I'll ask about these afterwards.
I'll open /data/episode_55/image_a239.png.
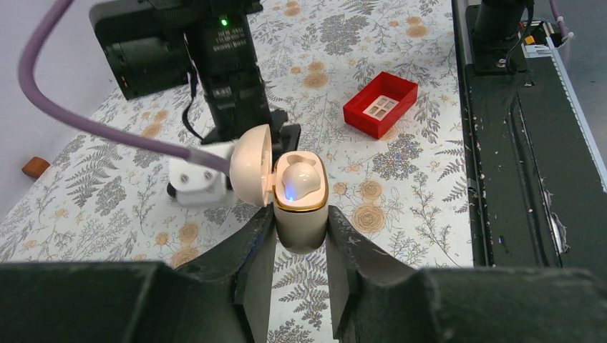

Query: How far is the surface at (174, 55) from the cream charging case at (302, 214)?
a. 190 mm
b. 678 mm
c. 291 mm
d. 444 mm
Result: a. 190 mm
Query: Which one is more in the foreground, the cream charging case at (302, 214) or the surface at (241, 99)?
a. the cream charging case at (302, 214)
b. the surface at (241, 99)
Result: a. the cream charging case at (302, 214)
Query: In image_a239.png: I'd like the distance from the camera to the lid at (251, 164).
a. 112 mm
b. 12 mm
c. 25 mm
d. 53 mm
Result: a. 112 mm
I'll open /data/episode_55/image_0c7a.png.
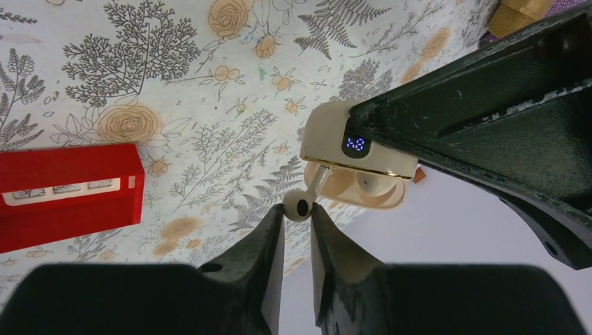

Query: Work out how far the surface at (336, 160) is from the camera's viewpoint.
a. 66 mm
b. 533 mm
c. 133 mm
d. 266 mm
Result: c. 133 mm
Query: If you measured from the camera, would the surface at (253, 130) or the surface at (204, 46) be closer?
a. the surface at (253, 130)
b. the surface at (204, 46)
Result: b. the surface at (204, 46)
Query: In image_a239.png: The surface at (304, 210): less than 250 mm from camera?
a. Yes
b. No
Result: a. Yes
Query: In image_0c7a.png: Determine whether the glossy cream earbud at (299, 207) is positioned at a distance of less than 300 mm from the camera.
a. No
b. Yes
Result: b. Yes
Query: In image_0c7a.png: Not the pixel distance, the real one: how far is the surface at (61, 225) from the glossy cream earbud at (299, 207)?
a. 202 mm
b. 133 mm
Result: a. 202 mm
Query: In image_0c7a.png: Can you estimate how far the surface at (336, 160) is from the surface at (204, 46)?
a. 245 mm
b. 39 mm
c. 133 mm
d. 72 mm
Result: c. 133 mm
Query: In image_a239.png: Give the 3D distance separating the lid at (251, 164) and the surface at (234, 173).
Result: 7 mm
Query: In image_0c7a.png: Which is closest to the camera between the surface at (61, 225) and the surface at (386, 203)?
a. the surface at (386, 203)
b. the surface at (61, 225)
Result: a. the surface at (386, 203)
